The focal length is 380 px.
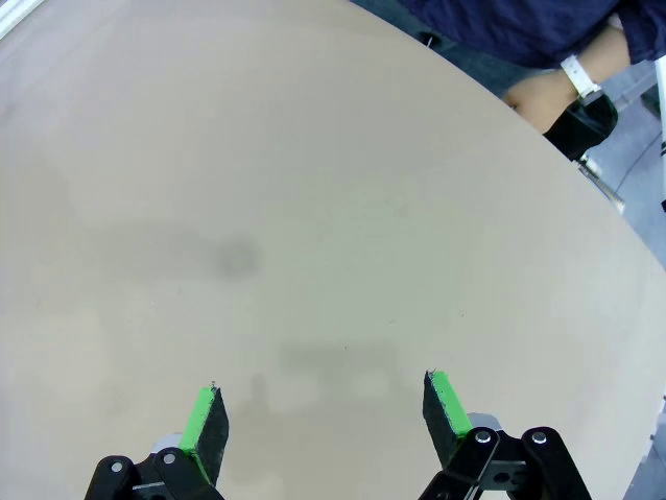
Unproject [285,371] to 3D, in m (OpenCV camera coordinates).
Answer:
(-0.032, 0.082, 0.248)

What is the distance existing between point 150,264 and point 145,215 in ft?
0.13

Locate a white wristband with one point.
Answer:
(579, 77)

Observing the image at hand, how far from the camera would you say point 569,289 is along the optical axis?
0.838 feet

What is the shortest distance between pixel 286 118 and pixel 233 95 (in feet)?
0.17

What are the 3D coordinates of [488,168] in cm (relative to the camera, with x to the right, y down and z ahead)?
(12.0, -6.3, 27.4)

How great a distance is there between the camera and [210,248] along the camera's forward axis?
0.867ft

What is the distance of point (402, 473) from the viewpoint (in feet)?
0.77

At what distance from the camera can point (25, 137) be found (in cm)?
28.8

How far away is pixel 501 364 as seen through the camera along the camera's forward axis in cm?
24.7

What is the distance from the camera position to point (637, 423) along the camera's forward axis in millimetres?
232

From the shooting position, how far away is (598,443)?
0.23 m

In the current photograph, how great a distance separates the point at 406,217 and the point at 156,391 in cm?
22.3

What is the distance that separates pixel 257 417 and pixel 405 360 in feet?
0.36

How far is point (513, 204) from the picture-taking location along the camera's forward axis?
0.27 m
